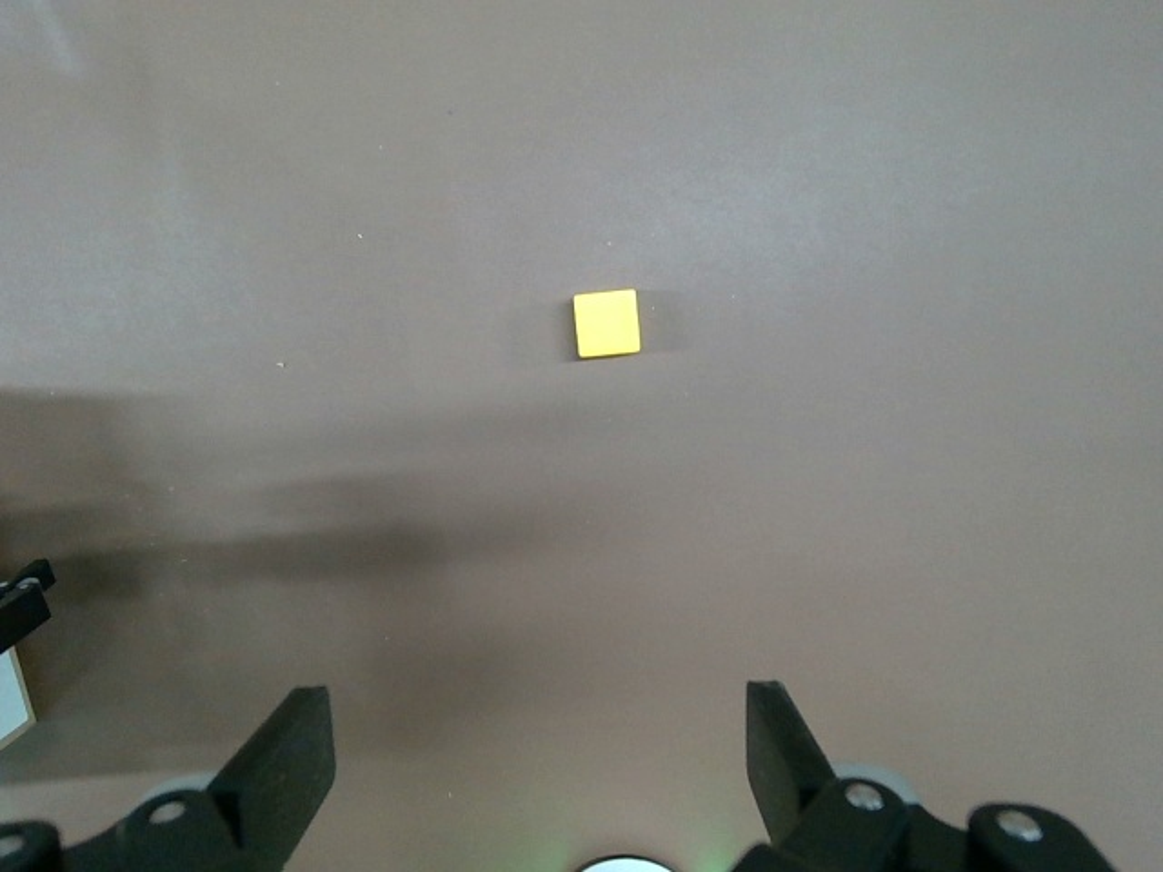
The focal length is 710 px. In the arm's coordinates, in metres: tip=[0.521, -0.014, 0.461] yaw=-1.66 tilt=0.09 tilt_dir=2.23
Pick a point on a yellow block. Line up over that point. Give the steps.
Yellow block: pixel (604, 317)
Spot straight below the gripper: (604, 412)
Gap right in the image: about 0.001 m
Gap up in the image: about 0.083 m
Image right, in the arm's axes = (cos(yaw), sin(yaw)) = (cos(-1.66), sin(-1.66)) = (-0.089, -0.996)
Image up, in the arm's axes = (-sin(yaw), cos(yaw)) = (0.996, -0.089)
Move = gap right * image right + gap up * image up = 0.001 * (-0.089, -0.996) + 0.083 * (0.996, -0.089) = (0.083, -0.008) m
Target = tip + move = (0.521, -0.014) + (0.083, -0.008) = (0.604, -0.022) m
Distance to move = sqrt(0.083^2 + (-0.008)^2) = 0.083 m
Lined up to begin with (within 0.02 m)? 0.083 >= 0.02, so no
